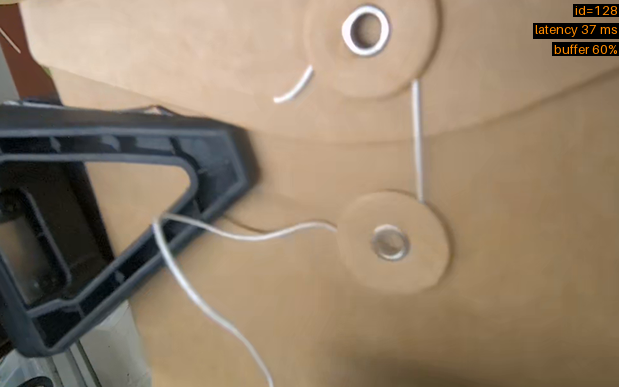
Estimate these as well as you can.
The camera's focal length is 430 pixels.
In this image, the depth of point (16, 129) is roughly 9.6 cm.
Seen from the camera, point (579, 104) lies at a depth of 7.3 cm.
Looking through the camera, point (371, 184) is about 9.0 cm away.
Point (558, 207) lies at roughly 8.0 cm from the camera.
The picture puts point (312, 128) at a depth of 8.9 cm.
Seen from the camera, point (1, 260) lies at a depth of 10.4 cm.
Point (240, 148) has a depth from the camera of 9.4 cm.
